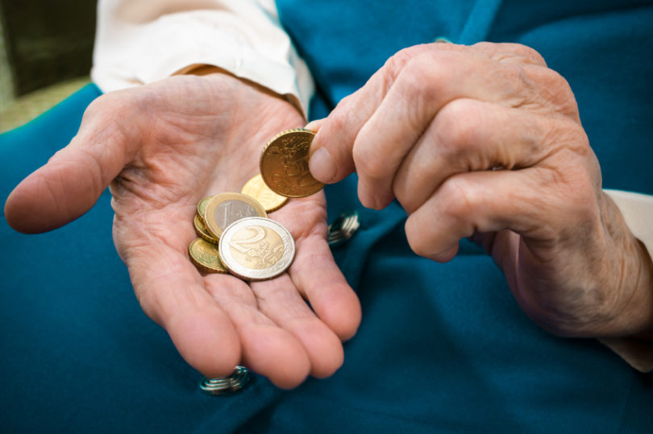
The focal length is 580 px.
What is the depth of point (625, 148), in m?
0.234
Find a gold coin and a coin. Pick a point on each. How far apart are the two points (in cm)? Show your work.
Gold coin: pixel (289, 164), depth ≈ 19.8 cm
Coin: pixel (256, 249), depth ≈ 20.0 cm
Offset across the image ≈ 3.1 cm
Depth offset = 20.0 − 19.8 = 0.2 cm
Total distance = √(offset across the image² + depth offset²) = √(3.1² + 0.2²) = 3.1 cm
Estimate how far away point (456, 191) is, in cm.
15.3
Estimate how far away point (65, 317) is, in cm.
20.2
